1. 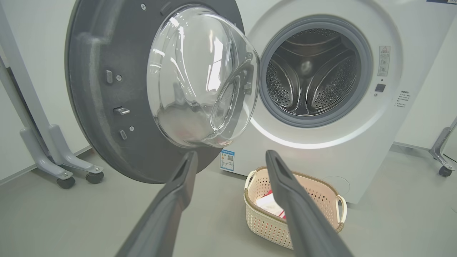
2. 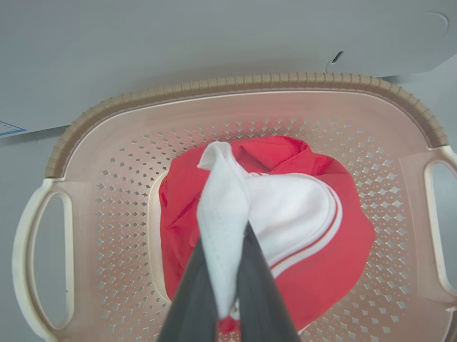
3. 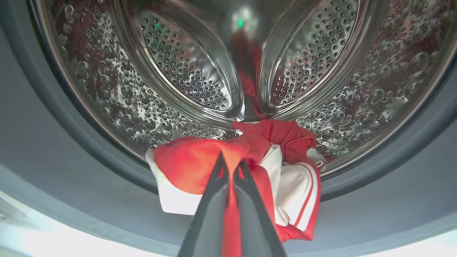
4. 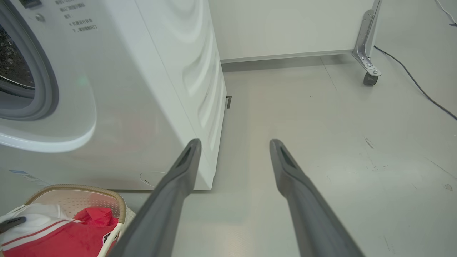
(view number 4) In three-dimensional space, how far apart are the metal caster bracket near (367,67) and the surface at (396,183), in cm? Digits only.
48
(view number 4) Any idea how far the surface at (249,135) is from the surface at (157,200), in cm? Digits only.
57
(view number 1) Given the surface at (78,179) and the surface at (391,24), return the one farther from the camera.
surface at (78,179)
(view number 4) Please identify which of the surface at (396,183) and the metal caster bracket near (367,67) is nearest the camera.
surface at (396,183)
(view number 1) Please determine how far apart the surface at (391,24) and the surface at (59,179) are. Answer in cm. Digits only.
102
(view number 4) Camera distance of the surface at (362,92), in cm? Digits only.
68
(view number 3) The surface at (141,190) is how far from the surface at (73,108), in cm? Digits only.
10
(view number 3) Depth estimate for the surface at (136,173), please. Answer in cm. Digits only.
19
